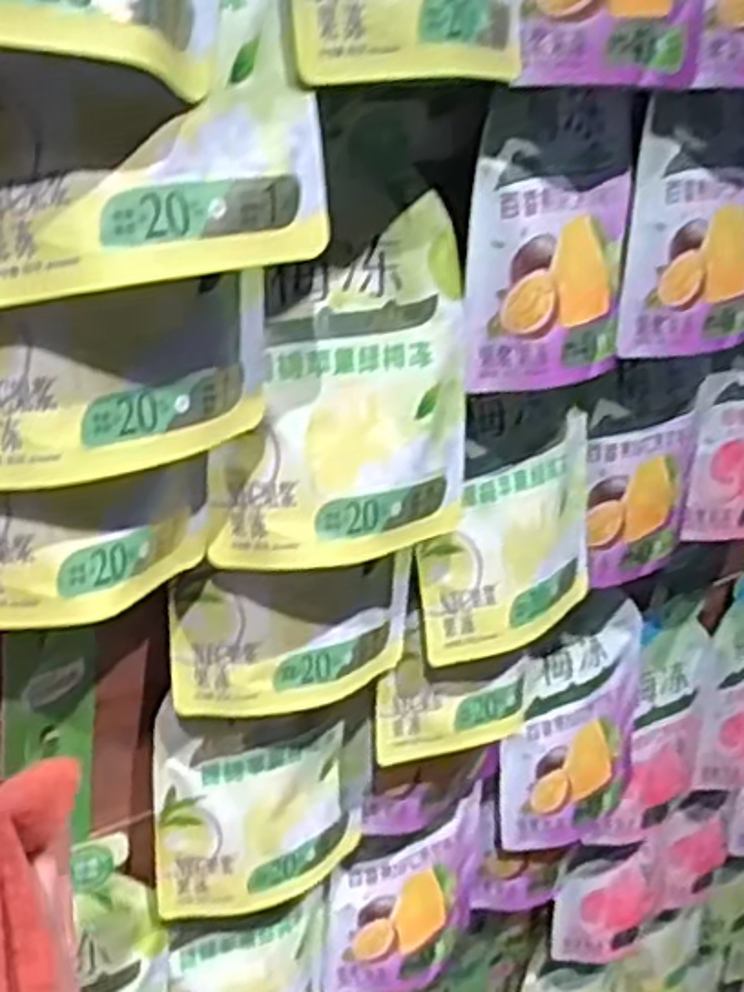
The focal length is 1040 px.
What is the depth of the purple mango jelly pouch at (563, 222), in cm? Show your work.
Edge pixels: (561, 87), (535, 392)
True span ~ 14.5 cm
Span in the image = sqrt((561 - 535)**2 + (392 - 87)**2) = 306 px
Depth = focal length * true span / span in the image = 1040 * 14.5 / 306 = 49.3 cm
